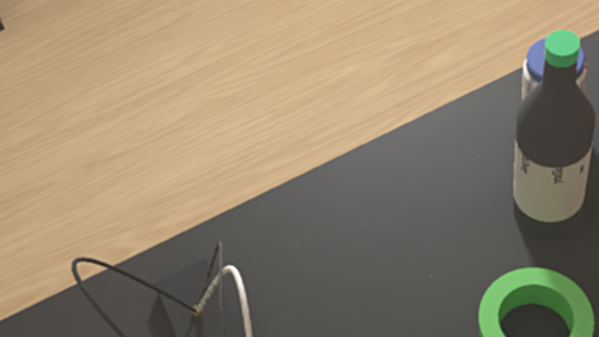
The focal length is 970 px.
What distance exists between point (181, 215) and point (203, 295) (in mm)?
1188

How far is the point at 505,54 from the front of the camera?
2.359 metres

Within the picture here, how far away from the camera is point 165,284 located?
111.9 centimetres

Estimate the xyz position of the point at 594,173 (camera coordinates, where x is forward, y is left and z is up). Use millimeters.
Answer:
(1137, -344, -5)

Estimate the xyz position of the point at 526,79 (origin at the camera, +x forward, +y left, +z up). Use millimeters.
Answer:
(1078, -252, 99)

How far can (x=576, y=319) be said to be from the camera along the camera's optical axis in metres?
0.996

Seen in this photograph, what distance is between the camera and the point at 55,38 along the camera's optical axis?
263.8 cm

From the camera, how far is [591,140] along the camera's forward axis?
97.0cm

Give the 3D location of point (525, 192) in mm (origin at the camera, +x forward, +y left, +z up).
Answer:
(1044, -242, -26)

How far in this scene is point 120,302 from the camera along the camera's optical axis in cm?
114.6

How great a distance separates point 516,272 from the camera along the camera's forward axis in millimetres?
1034

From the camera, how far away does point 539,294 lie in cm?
104.2

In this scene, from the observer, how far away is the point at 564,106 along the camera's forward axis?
0.921 metres
